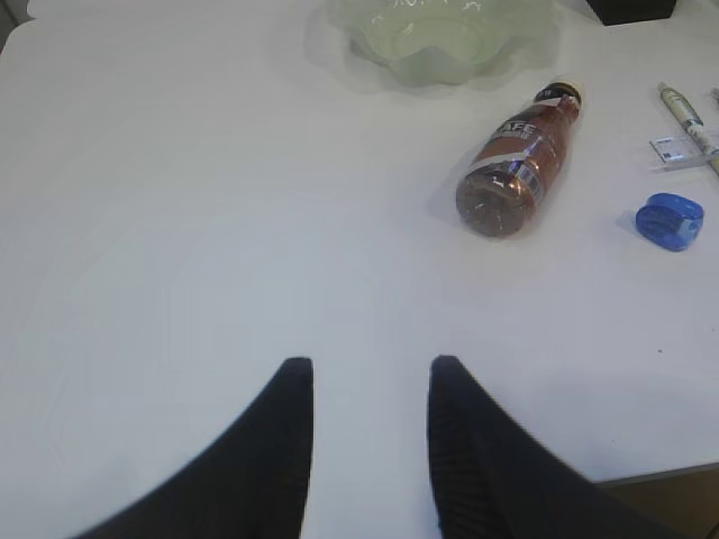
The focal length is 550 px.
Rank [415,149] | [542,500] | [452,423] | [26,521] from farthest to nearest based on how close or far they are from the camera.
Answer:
[415,149], [26,521], [452,423], [542,500]

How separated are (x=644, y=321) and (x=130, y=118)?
0.47 metres

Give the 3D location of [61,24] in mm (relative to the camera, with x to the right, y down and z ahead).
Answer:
(-336, -255, 626)

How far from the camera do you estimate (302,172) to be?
0.47 meters

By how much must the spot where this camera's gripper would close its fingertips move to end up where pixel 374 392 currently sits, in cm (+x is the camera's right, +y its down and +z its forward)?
(0.7, 5.8, 23.0)

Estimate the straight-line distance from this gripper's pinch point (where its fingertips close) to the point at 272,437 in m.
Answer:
0.04

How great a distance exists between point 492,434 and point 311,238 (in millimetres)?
349

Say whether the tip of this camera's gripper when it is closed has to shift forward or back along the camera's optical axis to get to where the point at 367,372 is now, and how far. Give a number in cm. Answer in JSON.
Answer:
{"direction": "forward", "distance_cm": 23.9}

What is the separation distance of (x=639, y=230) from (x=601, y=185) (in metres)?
0.05

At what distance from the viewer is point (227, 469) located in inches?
2.99

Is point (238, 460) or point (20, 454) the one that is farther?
point (20, 454)

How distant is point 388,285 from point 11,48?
0.51 m

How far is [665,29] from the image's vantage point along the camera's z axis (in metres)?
0.57

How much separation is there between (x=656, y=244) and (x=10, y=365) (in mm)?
460

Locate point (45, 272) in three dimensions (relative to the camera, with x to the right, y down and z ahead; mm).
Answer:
(-236, 16, 419)

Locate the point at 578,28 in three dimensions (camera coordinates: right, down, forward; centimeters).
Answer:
(22.5, -23.0, 57.7)

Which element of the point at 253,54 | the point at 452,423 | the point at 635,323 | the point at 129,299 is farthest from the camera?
the point at 253,54

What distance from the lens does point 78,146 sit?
1.647 ft

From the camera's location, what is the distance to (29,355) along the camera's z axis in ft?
1.24

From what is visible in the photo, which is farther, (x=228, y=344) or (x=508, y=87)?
(x=508, y=87)

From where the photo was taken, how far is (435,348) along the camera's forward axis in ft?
1.21

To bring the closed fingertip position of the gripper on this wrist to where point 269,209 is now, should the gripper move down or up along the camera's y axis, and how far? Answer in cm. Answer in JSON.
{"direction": "up", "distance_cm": 6.6}

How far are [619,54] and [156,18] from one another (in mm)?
493

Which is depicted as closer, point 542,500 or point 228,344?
point 542,500

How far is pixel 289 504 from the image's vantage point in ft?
0.30

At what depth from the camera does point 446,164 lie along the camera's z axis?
47.0 cm

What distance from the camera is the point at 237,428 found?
0.09 meters
